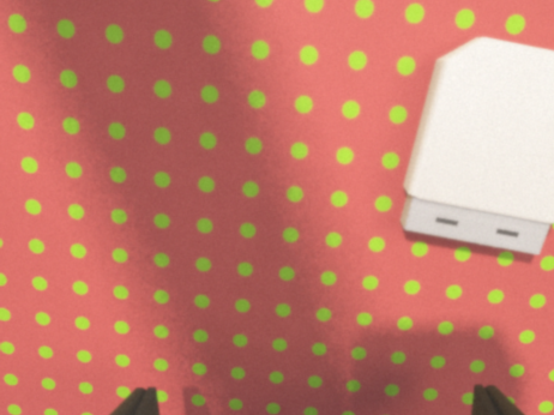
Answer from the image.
1. Tell me the distance from the viewpoint to the plug. Measure in mm. Tell me briefly.
The plug sits 95 mm from the camera.
2. Tell me the distance from the viewpoint to the spot at (348, 23). Measure in mm. Tell me briefly.
The spot at (348, 23) sits 97 mm from the camera.
3. Tell me the distance from the viewpoint to the spot at (208, 410). Measure in mm. Tell me briefly.
The spot at (208, 410) sits 130 mm from the camera.
4. what's the in-plane offset to the plug from the tool tip's line
Measure in mm. Use a full sentence.
Aiming the tool tip at the plug without moving forward requires 40 mm to the right and 66 mm up.
5. Lateral offset direction of the spot at (208, 410) relative to the TCP: left or right? Use a full sentence.
In this image, the spot at (208, 410) sits on the gripper's left.
6. how far is the spot at (348, 23) off the gripper centerline, left or right in mm? Use a full sentence.
To be in line with the spot at (348, 23), the fingertips should slide 7 mm to the right.
